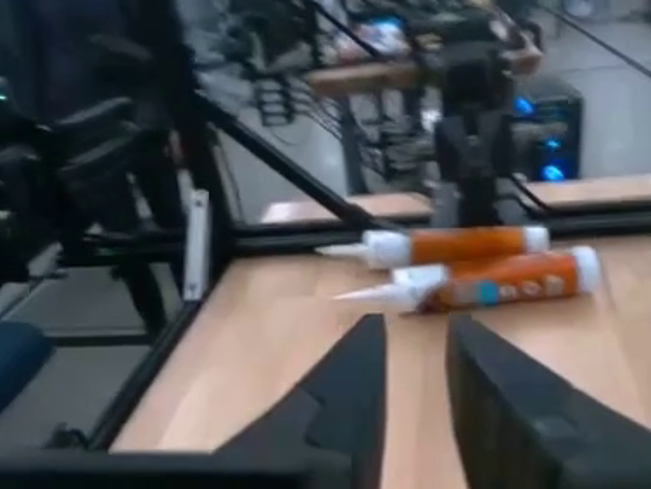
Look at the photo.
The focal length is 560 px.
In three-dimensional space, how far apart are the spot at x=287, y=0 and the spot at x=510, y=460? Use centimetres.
270 centimeters.
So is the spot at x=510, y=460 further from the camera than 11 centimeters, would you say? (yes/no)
No.
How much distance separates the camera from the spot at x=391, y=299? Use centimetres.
64 centimeters.
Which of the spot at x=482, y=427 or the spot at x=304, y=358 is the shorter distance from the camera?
The spot at x=482, y=427.
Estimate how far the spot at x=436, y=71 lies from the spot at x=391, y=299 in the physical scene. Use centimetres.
25 centimeters.
